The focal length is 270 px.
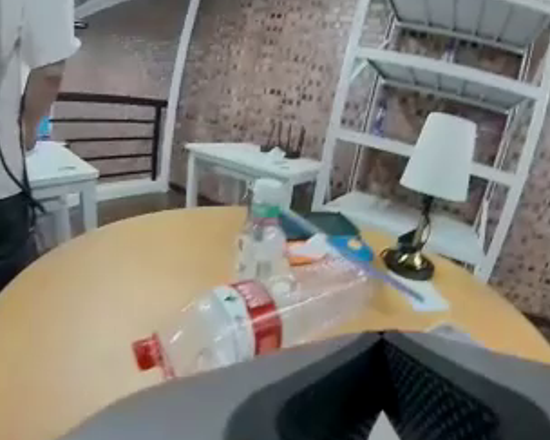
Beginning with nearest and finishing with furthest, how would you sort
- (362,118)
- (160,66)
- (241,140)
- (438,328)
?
1. (438,328)
2. (362,118)
3. (241,140)
4. (160,66)

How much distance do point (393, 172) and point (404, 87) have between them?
0.615 meters

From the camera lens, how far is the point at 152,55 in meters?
3.002

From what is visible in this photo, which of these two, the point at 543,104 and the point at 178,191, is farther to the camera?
the point at 178,191

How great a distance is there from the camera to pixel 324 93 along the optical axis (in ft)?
6.507

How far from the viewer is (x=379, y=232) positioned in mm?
839

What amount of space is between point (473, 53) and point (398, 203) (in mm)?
1162

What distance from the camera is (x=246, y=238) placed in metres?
0.417

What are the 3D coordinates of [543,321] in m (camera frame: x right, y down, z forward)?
(1.834, 0.814, 1.270)

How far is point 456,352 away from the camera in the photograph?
0.076 metres

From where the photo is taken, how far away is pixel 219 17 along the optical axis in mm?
2439

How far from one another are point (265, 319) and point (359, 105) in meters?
1.877

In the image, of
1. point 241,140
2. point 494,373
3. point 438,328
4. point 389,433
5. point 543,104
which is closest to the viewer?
point 494,373

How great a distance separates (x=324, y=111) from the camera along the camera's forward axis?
6.613ft

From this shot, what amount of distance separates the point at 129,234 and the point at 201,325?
0.425m

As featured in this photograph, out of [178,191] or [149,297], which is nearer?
[149,297]

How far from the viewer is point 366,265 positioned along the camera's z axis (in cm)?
48.1

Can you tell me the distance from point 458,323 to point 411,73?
136.3cm

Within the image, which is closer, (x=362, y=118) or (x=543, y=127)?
(x=543, y=127)

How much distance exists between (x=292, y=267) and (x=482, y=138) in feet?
5.415

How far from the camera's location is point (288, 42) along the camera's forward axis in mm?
2074

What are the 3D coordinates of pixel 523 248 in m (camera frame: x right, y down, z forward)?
(1.627, 0.239, 1.315)

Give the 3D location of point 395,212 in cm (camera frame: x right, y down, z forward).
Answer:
(72.3, -3.9, 154.8)
